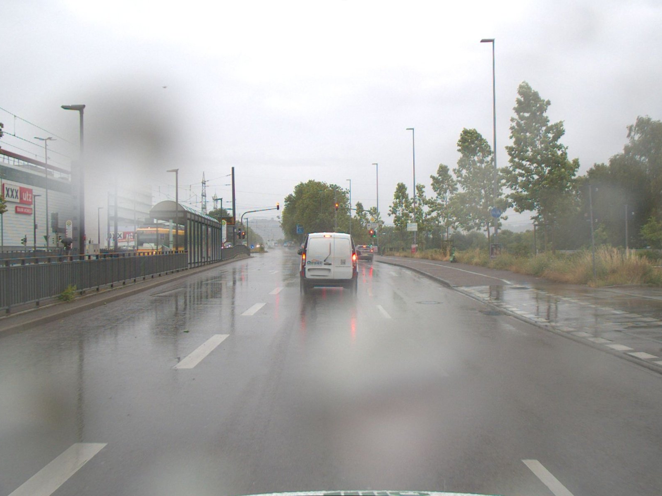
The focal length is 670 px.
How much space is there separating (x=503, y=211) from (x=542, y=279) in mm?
12398

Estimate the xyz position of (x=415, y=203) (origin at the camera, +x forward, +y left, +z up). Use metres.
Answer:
(70.33, -8.91, 4.46)

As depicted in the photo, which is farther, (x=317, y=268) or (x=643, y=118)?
(x=643, y=118)

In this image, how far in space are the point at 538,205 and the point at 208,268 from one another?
17.9 m

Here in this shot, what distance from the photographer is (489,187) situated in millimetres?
42077

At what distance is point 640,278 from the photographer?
2209 cm

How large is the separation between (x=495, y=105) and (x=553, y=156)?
26.0 ft

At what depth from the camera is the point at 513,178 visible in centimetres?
3129

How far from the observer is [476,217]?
4244 cm

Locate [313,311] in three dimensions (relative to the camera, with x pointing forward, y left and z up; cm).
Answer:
(1922, 51, -173)

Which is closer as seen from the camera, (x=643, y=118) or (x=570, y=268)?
(x=570, y=268)

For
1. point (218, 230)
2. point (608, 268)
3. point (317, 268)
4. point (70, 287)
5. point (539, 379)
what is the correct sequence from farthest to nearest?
point (218, 230), point (608, 268), point (317, 268), point (70, 287), point (539, 379)

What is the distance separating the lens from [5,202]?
73.9 m

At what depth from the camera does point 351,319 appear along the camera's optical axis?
19301 millimetres

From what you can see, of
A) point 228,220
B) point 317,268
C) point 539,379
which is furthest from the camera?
point 228,220

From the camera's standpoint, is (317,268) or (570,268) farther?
(570,268)

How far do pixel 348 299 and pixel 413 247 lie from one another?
46960mm

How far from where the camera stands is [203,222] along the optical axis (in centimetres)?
3917

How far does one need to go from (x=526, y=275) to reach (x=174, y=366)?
21.6 metres

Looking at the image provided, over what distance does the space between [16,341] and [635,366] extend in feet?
29.4

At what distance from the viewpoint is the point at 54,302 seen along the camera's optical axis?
1480cm

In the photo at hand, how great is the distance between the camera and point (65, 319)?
13.3m

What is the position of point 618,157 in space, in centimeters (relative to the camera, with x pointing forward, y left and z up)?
(7601, -3294, 989)
